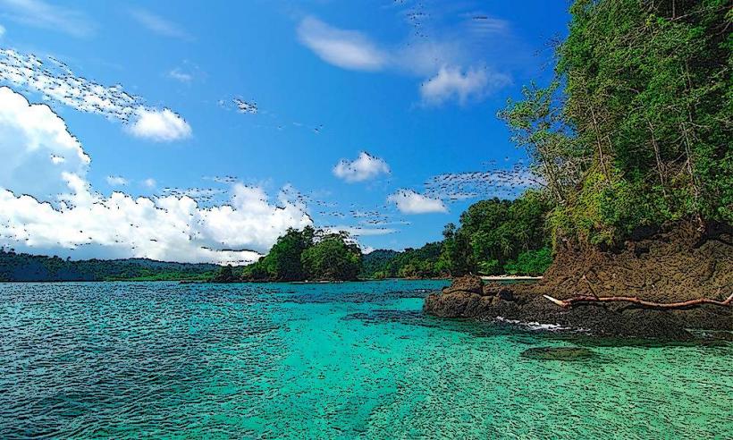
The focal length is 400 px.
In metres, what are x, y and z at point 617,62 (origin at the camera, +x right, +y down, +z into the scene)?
(13.86, -8.72, 22.14)

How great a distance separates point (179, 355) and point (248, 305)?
2462 cm

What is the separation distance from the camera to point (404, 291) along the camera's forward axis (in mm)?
55625

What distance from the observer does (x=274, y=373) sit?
12227mm

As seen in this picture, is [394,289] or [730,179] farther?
[394,289]

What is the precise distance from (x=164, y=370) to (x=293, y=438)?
775cm

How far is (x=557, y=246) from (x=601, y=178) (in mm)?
7938

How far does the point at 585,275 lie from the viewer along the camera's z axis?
960 inches

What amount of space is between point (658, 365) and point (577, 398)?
14.7ft

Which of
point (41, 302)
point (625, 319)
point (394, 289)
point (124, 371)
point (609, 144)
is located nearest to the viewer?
point (124, 371)

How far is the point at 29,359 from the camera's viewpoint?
49.0 feet

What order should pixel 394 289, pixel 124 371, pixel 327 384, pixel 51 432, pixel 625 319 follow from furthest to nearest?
1. pixel 394 289
2. pixel 625 319
3. pixel 124 371
4. pixel 327 384
5. pixel 51 432

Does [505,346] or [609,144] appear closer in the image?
[505,346]

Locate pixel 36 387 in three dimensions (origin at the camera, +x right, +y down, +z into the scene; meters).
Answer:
(-9.15, 4.64, 11.10)

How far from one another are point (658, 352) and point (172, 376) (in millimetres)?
15378

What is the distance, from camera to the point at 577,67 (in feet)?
95.8

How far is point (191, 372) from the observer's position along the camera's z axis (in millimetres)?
12602

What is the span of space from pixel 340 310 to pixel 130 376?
67.2 feet

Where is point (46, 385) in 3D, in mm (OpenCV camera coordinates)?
(-9118, 4693, 11398)

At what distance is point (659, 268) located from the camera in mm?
21641

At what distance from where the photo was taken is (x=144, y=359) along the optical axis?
14.7 metres

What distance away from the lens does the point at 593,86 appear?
25.2 meters
